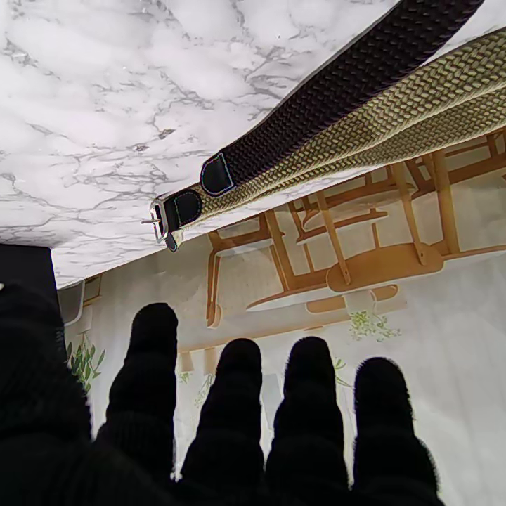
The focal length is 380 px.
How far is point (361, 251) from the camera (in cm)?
65.0
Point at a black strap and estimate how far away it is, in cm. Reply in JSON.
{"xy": [410, 34], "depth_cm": 19.5}
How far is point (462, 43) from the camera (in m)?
0.23
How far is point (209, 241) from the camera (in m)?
0.79
